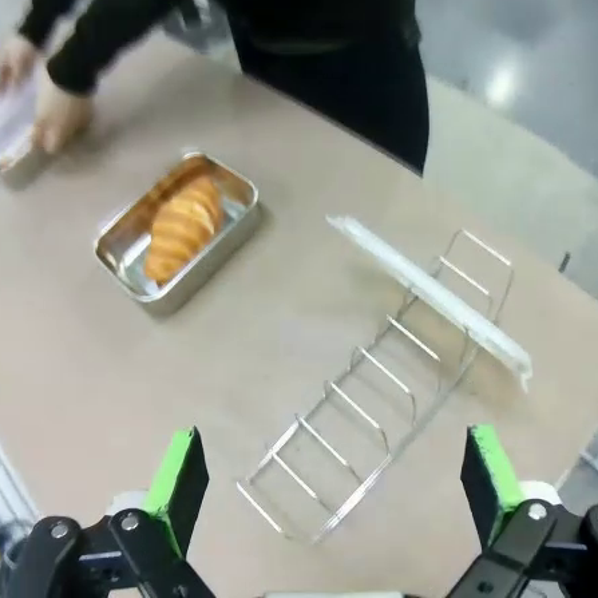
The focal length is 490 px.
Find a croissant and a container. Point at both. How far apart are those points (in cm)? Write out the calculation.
Croissant: pixel (186, 222), depth ≈ 54.5 cm
Container: pixel (123, 240), depth ≈ 56.6 cm
Offset across the image ≈ 8.7 cm
Depth offset = 56.6 - 54.5 = 2.1 cm
Total distance = √(offset across the image² + depth offset²) = √(8.7² + 2.1²) = 8.9 cm
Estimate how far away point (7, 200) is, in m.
0.67
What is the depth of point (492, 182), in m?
1.64
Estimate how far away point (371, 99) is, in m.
0.78
